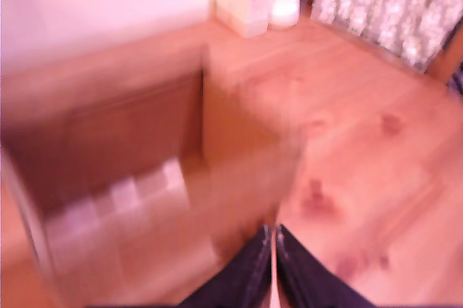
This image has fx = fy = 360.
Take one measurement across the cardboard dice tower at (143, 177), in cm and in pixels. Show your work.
Real span ≈ 15.4 cm
Endpoints: (10, 188), (296, 166)
Span in pixels = sqrt((296 - 10)^2 + (188 - 166)^2) = 287 px
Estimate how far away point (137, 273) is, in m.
0.196
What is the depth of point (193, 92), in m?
0.277
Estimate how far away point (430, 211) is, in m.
0.408
